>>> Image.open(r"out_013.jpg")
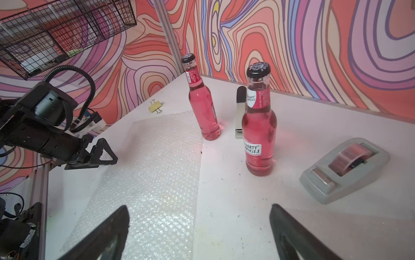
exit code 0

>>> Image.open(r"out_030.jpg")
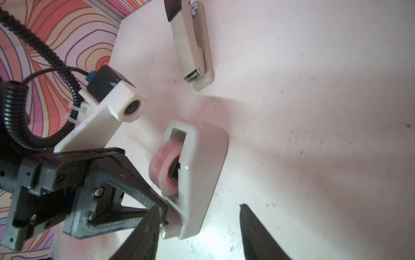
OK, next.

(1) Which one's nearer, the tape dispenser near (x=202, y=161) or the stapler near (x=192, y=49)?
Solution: the tape dispenser
